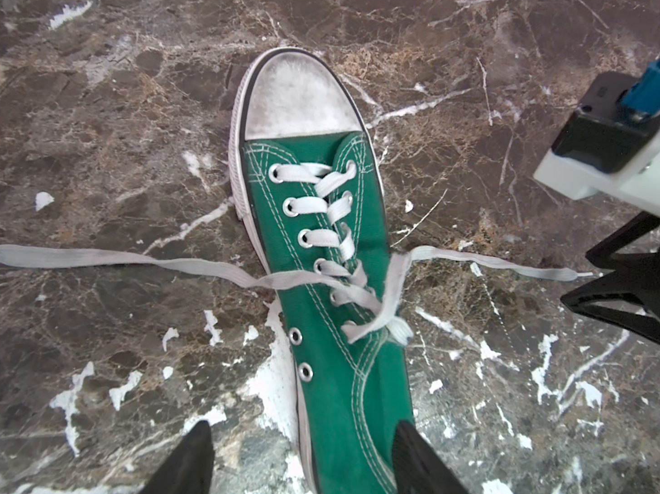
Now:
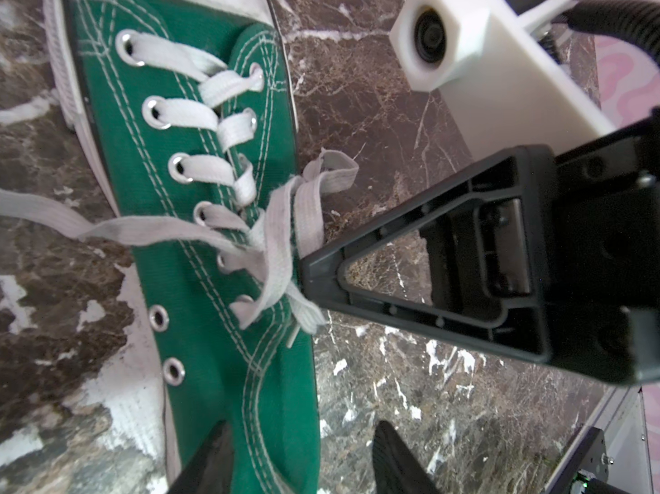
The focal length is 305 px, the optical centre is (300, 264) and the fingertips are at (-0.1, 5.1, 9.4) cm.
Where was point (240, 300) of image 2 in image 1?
[347, 323]
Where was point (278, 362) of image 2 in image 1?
[376, 371]
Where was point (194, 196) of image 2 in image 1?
[314, 255]
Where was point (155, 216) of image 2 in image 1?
[292, 271]
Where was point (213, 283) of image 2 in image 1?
[328, 313]
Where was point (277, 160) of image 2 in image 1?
[369, 221]
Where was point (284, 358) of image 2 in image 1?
[381, 368]
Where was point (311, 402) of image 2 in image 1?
[405, 407]
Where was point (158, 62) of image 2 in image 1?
[291, 178]
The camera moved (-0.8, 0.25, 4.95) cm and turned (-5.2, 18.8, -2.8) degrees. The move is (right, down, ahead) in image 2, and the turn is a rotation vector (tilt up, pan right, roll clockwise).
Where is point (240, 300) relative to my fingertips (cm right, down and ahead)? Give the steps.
Match in image 1: (347, 323)
Lens distortion: small
With the camera's turn undone = (347, 323) rotated by (5.2, -18.8, 2.8) degrees = (244, 294)
Disparity in y = 294 − 300 = -6 px, too small to triangulate
Depth by eye ≈ 10.6 cm
Right of the camera = (x − centre x) × depth / focal length = (240 − 300) × 10.6 / 305 = -2.1 cm
Down from the camera = (y − centre y) × depth / focal length = (300 − 264) × 10.6 / 305 = 1.3 cm
Offset = (right, down, depth) − fingertips = (-2.1, 1.3, 10.6) − (-0.1, 5.1, 9.4) = (-2.0, -3.8, 1.2) cm
Between the fingers? no
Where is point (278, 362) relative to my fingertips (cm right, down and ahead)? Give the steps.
Match in image 1: (376, 371)
Lens distortion: small
With the camera's turn undone = (376, 371) rotated by (5.2, -18.8, 2.8) degrees = (269, 339)
Disparity in y = 339 − 362 = -23 px
Pixels from centre = 339 − 264 = 75 px
Depth = (focal length × move down − pixels from centre × move ahead) / disparity = (305 × 0.25 − 75 × 4.95) / (-23) = (76.25 − 371.25) / (-23) = -295 / (-23) = 12.8 cm
Right of the camera ≈ -0.9 cm
Down from the camera ≈ 3.8 cm
Offset = (right, down, depth) − fingertips = (-0.9, 3.8, 12.8) − (-0.1, 5.1, 9.4) = (-0.8, -1.3, 3.4) cm
Between the fingers? no
